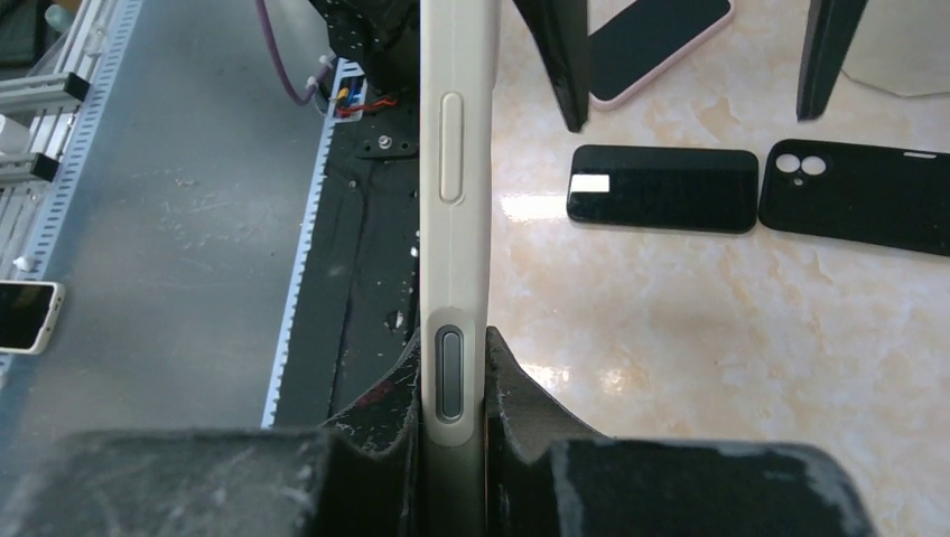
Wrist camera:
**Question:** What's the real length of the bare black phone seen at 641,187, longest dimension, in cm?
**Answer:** Approx. 14.6 cm

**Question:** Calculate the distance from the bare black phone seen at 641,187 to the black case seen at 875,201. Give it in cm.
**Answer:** Approx. 16.7 cm

